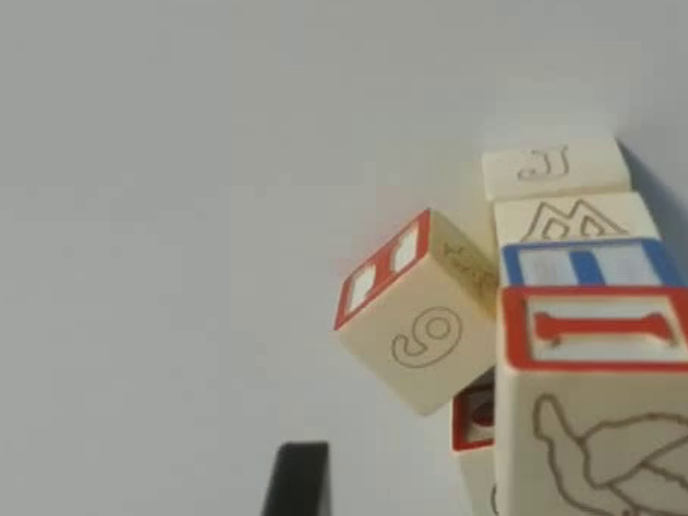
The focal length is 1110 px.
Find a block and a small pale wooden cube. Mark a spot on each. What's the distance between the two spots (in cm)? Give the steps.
Block: at (611, 370), depth ≈ 15.8 cm
Small pale wooden cube: at (577, 166), depth ≈ 23.5 cm
Difference across the image ≈ 4.2 cm
Depth difference = 23.5 − 15.8 = 7.7 cm
Total distance = √(difference across the image² + depth difference²) = √(4.2² + 7.7²) = 8.8 cm
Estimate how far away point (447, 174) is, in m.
0.26
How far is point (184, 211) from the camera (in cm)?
26.2
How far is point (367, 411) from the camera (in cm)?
28.8
